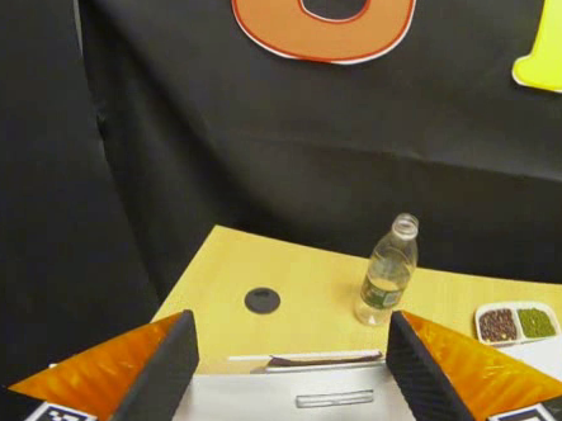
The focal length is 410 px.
The range from the camera to the spot at pixel (331, 259) is 65.0 cm.
Depth-wise, the spot at pixel (58, 34) exceeds the spot at pixel (431, 332) by 39.1 cm.
Seen from the camera, of the spot at pixel (402, 318) and the spot at pixel (381, 291) the further one is the spot at pixel (381, 291).
Compared with the spot at pixel (473, 74), the spot at pixel (164, 194) is farther from the lens by 26.4 cm.
